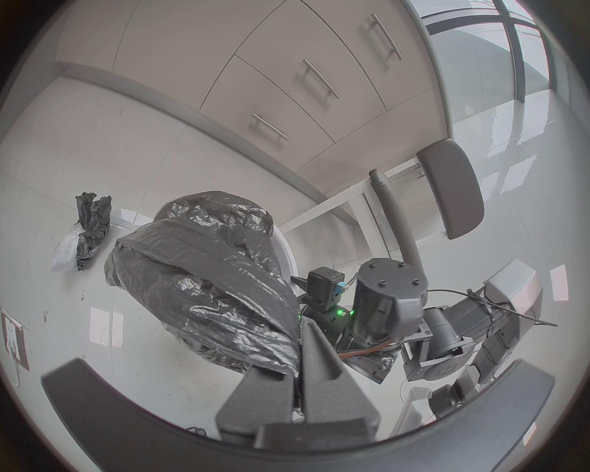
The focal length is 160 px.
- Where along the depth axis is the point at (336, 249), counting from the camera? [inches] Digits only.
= 39.6
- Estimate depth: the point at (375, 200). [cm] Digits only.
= 33.0
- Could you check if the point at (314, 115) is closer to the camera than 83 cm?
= Yep
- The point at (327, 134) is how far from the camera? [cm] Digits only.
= 52.4
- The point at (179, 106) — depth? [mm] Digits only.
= 403
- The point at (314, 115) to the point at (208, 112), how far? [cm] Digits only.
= 35.6
